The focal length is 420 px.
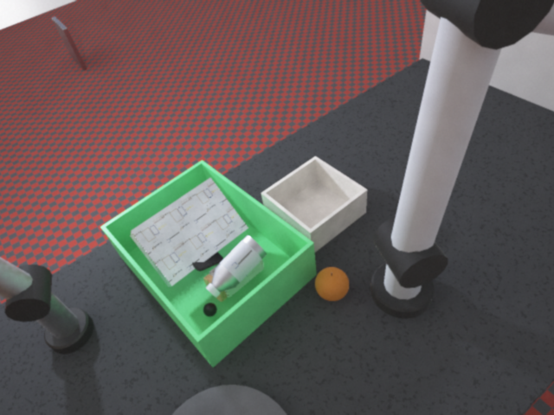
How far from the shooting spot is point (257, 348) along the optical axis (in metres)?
0.853

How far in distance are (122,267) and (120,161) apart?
159.9 cm

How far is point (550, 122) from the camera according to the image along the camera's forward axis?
1201 millimetres

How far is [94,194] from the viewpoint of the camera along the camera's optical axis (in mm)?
2303

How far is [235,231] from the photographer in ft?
3.110

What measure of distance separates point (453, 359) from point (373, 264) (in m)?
0.249

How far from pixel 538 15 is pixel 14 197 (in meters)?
2.629

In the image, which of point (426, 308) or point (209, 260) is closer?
point (426, 308)

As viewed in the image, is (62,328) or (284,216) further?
(284,216)

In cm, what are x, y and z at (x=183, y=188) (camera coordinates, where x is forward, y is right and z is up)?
(107.6, -24.3, 5.1)

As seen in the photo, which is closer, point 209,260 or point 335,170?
point 209,260

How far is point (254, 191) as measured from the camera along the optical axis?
115.5 centimetres

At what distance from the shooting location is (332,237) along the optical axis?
101.4 centimetres

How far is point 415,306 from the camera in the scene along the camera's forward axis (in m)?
0.839

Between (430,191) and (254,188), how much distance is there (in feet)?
2.000

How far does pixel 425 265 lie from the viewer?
0.740 m

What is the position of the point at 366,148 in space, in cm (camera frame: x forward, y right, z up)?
(122.0, 25.8, 17.1)
